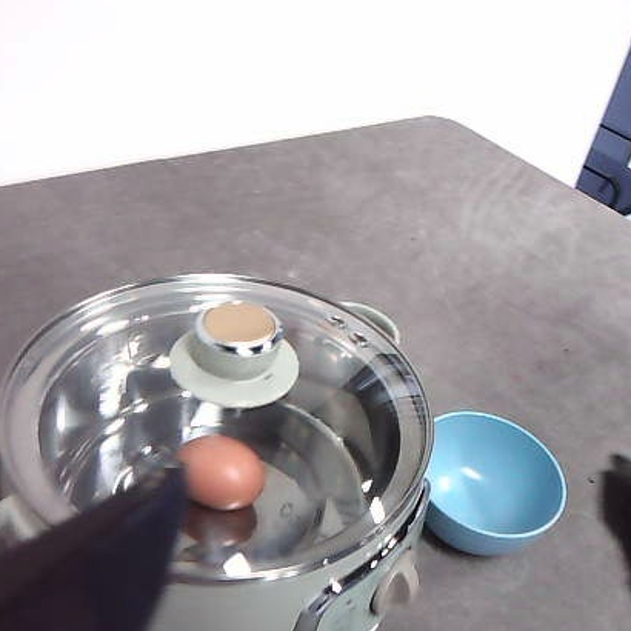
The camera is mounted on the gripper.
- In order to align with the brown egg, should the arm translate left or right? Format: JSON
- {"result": "left"}
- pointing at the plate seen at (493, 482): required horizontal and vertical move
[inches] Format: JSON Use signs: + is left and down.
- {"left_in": -3.0, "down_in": 9.1}
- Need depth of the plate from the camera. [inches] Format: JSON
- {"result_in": 22.1}
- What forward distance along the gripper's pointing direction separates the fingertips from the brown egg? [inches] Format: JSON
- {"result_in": 10.5}
